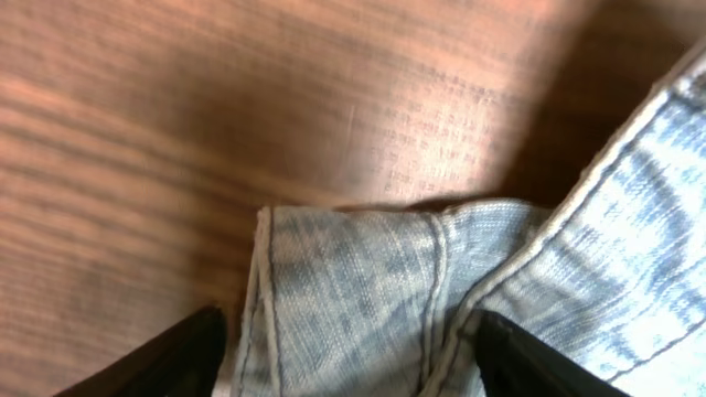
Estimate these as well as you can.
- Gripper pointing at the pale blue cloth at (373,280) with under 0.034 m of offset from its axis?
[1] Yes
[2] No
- 1
